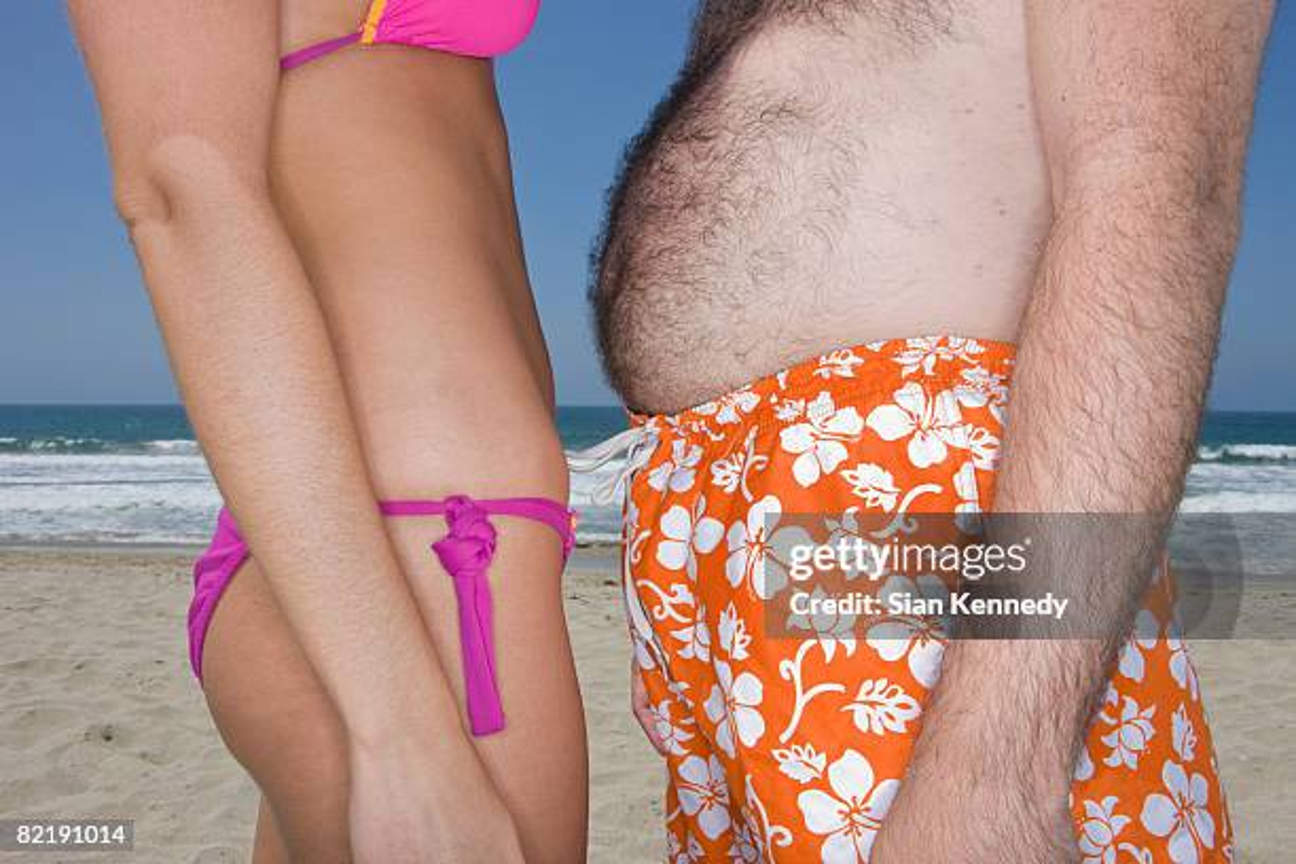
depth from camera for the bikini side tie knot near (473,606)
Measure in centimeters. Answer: about 77.3 cm
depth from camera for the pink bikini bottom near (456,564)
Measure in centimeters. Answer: about 77.0 cm
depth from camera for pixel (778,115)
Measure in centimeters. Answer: about 80.1 cm
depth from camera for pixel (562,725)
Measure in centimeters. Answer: about 80.8 cm
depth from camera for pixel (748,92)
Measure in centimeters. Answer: about 82.7 cm
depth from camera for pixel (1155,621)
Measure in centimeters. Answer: about 71.9 cm
